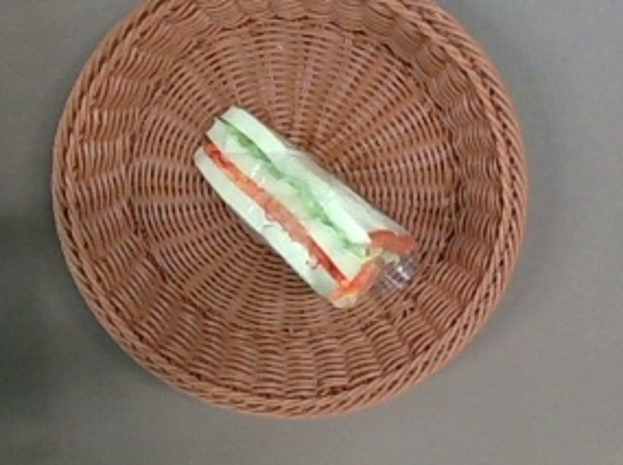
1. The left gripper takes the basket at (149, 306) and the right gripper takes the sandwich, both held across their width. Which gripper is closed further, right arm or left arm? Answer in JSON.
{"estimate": "right arm"}
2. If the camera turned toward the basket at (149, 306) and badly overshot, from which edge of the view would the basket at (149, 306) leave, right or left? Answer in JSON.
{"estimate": "right"}
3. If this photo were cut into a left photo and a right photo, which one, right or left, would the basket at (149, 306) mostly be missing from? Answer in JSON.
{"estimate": "right"}
